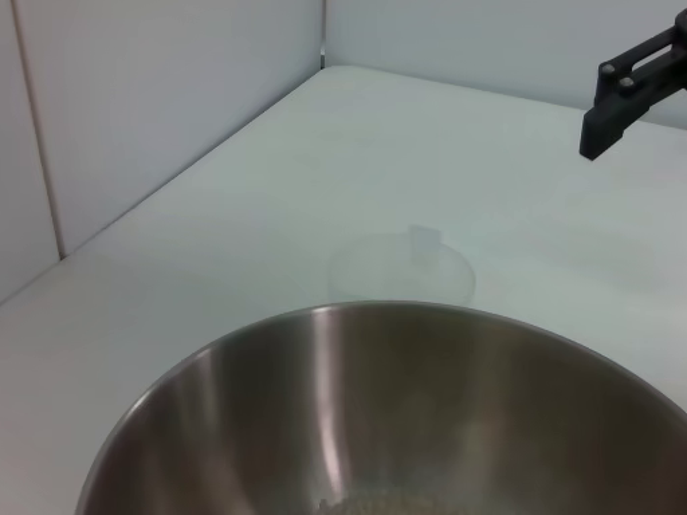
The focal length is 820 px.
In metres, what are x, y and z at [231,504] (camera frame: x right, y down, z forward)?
(-0.046, 0.103, 0.336)

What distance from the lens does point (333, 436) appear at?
14.19 inches

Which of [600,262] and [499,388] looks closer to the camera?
[499,388]

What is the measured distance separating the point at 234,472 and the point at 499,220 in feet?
1.008

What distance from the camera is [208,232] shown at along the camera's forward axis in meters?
0.555

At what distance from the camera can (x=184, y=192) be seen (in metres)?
0.599

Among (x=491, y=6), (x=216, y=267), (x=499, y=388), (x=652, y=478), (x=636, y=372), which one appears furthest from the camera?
(x=491, y=6)

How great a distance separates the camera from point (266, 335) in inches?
13.11

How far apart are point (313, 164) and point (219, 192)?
8.3 centimetres

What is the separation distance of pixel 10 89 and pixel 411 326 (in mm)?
258

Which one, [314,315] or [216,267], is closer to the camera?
[314,315]

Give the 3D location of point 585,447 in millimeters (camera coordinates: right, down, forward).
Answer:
(97, 77, 336)

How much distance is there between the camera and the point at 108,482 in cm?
27.1

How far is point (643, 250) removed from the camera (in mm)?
549

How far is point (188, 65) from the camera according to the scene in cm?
59.5

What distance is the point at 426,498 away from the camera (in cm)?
36.4

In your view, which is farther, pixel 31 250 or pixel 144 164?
pixel 144 164

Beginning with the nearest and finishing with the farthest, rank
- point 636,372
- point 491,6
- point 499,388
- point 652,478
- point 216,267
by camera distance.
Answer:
1. point 652,478
2. point 499,388
3. point 636,372
4. point 216,267
5. point 491,6

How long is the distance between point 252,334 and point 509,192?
33.1 cm

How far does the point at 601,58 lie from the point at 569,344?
43.4 centimetres

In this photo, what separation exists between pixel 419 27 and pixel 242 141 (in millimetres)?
211

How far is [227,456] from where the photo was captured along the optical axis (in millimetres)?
333

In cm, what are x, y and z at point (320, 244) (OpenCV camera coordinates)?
(-1.6, -0.9, 54.7)
